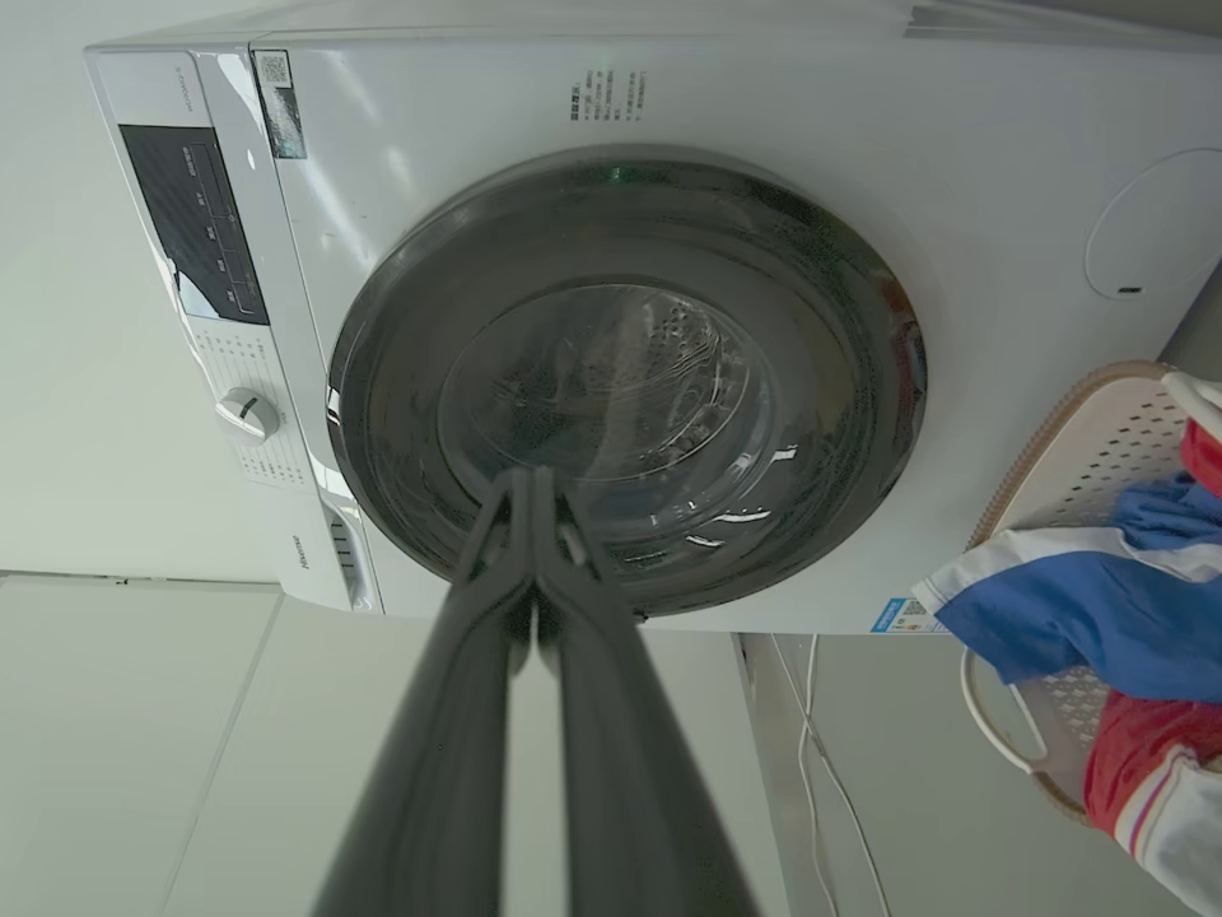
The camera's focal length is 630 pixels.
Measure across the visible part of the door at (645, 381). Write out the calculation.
Physical span ~ 45.3 cm
Edges: (346, 317), (915, 439)
Span in the image = sqrt((915 - 346)**2 + (439 - 317)**2) = 582 px
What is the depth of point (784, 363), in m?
0.487
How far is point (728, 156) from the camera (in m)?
0.412
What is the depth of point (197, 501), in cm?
155.1
